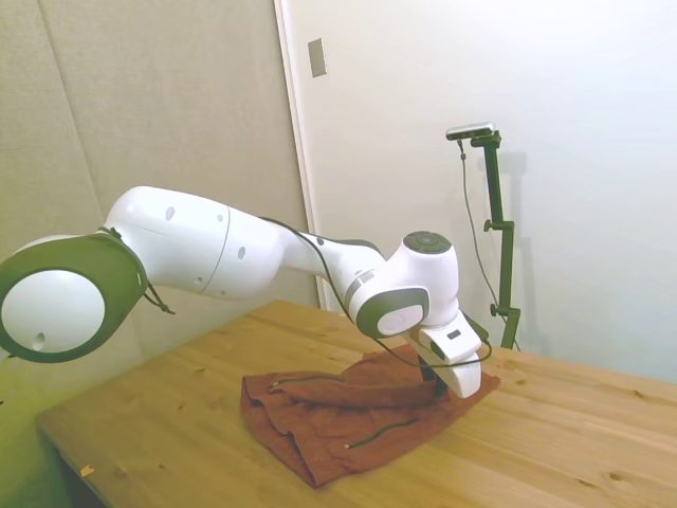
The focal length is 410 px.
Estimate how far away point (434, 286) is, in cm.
58.7
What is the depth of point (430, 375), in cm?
78.1
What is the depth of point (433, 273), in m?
0.58
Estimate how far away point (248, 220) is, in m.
0.47
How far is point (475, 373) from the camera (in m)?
0.63
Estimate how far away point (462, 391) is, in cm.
63.5
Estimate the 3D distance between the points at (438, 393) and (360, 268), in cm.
30.7
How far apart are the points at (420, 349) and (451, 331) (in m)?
0.11
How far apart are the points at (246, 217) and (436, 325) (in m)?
0.34
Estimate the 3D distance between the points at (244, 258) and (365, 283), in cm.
20.0
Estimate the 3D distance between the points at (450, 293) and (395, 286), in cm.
9.1
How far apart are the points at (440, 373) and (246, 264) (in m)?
0.41
